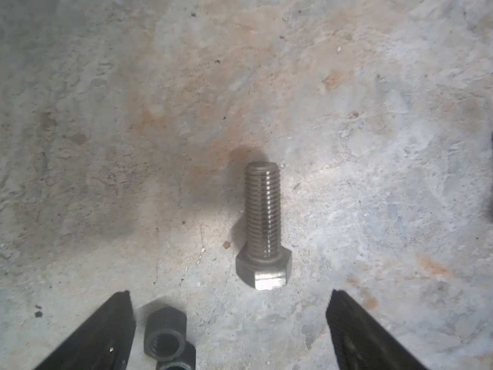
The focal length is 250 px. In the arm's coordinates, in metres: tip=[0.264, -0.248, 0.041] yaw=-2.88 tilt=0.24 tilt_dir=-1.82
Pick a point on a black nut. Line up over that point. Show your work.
Black nut: at (165, 333)
Going straight down, the gripper lands at: (220, 246)
Gap right in the picture ≈ -0.029 m
Gap up in the picture ≈ -0.039 m
Picture right, in the arm's axes = (cos(yaw), sin(yaw)) = (cos(-2.88), sin(-2.88)) = (-0.966, -0.259)
Picture up, in the arm's axes = (-sin(yaw), cos(yaw)) = (0.259, -0.966)
Move = gap right × picture right + gap up × picture up = -0.029 × (-0.966, -0.259) + (-0.039) × (0.259, -0.966) = (0.018, 0.045) m
Target = tip + move = (0.264, -0.248) + (0.018, 0.045) = (0.282, -0.203) m
Length of the move = √(0.018² + 0.045²) = 0.048 m
Already lined up (within 0.02 m)? 0.048 ≥ 0.02, so no
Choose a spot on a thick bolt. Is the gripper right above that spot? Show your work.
Thick bolt: at (264, 224)
Going straight down, the gripper lands at: (220, 246)
Gap right in the picture ≈ 0.018 m
Gap up in the picture ≈ 0.019 m
Picture right, in the arm's axes = (cos(yaw), sin(yaw)) = (cos(-2.88), sin(-2.88)) = (-0.966, -0.259)
Picture up, in the arm's axes = (-sin(yaw), cos(yaw)) = (0.259, -0.966)
Move = gap right × picture right + gap up × picture up = 0.018 × (-0.966, -0.259) + 0.019 × (0.259, -0.966) = (-0.012, -0.023) m
Target = tip + move = (0.264, -0.248) + (-0.012, -0.023) = (0.252, -0.271) m
Length of the move = √((-0.012)² + (-0.023)²) = 0.026 m
Lined up (within 0.02 m)? 0.026 ≥ 0.02, so no
